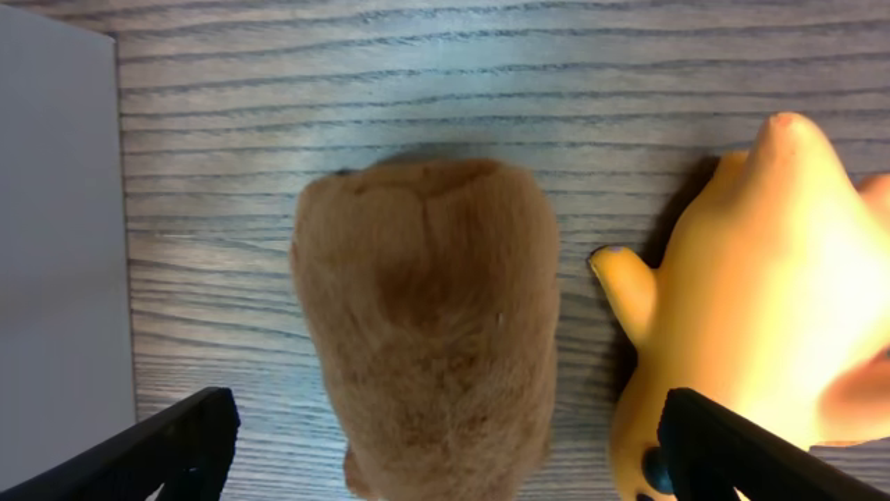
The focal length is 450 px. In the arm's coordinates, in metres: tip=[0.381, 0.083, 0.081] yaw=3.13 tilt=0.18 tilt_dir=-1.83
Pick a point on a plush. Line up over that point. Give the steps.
Plush: at (424, 320)
Where the gripper would land: (439, 399)
Gap right in the picture ≈ -0.003 m
Gap up in the picture ≈ 0.018 m
Picture right, in the arm's axes = (cos(yaw), sin(yaw)) = (cos(3.13), sin(3.13)) = (-1.000, 0.012)
Picture up, in the arm's axes = (-sin(yaw), cos(yaw)) = (-0.012, -1.000)
Move = gap right * picture right + gap up * picture up = -0.003 * (-1.000, 0.012) + 0.018 * (-0.012, -1.000) = (0.003, -0.018) m
New position = tip + move = (0.381, 0.083) + (0.003, -0.018) = (0.384, 0.065) m
Length of the move = sqrt(0.003^2 + (-0.018)^2) = 0.018 m
Lined up already (within 0.02 m)? 0.018 < 0.02, so yes
